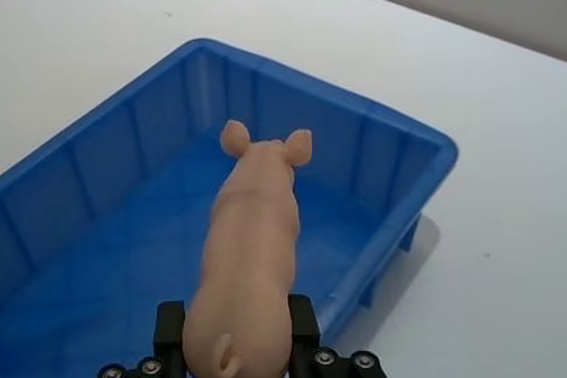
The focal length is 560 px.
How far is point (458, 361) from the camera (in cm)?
27.9
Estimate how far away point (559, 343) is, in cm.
28.3
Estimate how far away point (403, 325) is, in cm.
29.3
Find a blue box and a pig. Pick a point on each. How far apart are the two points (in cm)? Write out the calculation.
Blue box: at (36, 287), depth ≈ 31.5 cm
Pig: at (238, 317), depth ≈ 15.2 cm
Gap in the image plane ≈ 11.1 cm
Depth gap = 31.5 - 15.2 = 16.3 cm
Straight-line distance = √(gap in the image plane² + depth gap²) = √(11.1² + 16.3²) = 19.7 cm
